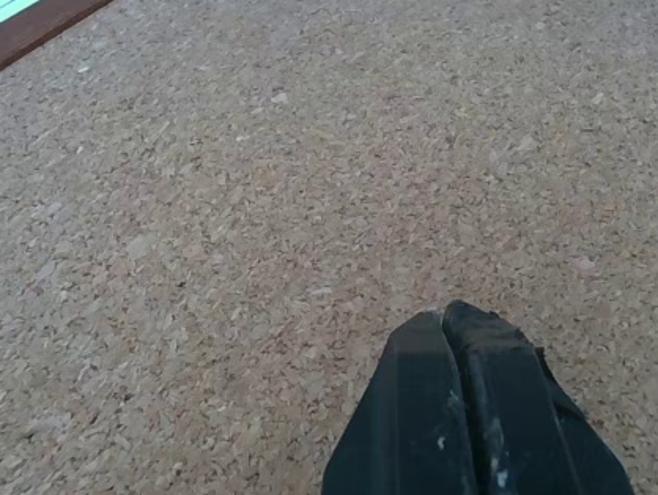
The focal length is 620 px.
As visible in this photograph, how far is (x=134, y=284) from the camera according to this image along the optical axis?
0.399 ft

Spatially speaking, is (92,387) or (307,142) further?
(307,142)

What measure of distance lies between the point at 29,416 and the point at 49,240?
4.1 cm

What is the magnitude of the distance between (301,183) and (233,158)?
0.061 ft

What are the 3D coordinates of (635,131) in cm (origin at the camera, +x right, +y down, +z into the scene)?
(7.0, -2.7, 13.5)

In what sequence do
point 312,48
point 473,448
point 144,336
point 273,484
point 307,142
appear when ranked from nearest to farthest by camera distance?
point 473,448 < point 273,484 < point 144,336 < point 307,142 < point 312,48

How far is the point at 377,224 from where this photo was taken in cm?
12.5

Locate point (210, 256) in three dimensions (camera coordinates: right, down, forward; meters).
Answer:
(-0.023, 0.002, 0.124)

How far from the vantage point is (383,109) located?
0.488ft

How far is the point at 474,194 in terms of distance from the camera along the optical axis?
0.127 metres

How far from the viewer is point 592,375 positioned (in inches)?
3.81

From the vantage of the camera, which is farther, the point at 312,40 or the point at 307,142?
the point at 312,40

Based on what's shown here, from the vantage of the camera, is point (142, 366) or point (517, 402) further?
point (142, 366)

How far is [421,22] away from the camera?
0.570 ft

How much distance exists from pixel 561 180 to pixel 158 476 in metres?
0.095

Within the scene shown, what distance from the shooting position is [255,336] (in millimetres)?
110

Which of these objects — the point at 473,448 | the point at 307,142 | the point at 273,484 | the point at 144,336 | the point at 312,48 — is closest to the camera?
the point at 473,448

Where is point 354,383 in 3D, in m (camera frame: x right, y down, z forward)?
(0.004, 0.023, 0.101)

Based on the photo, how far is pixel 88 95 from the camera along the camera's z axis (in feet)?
0.546

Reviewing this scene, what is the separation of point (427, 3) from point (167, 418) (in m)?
0.138

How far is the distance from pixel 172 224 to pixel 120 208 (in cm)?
1.3

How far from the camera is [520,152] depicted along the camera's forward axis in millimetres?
134

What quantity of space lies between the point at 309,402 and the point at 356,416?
0.025 metres
